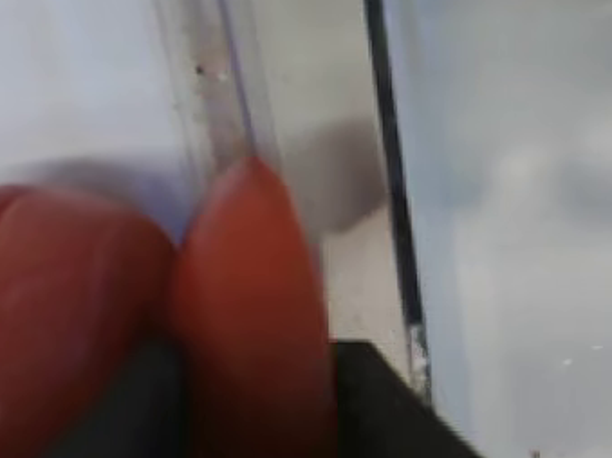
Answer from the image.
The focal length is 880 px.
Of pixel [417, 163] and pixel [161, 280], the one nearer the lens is pixel [161, 280].
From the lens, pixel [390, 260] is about 16.1 centimetres away.
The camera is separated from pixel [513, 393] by 17.0 centimetres.
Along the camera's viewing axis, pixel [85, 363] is 10.9 centimetres out.
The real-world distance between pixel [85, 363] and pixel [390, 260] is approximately 6.8 centimetres.
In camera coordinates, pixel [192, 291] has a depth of 11.0 centimetres.
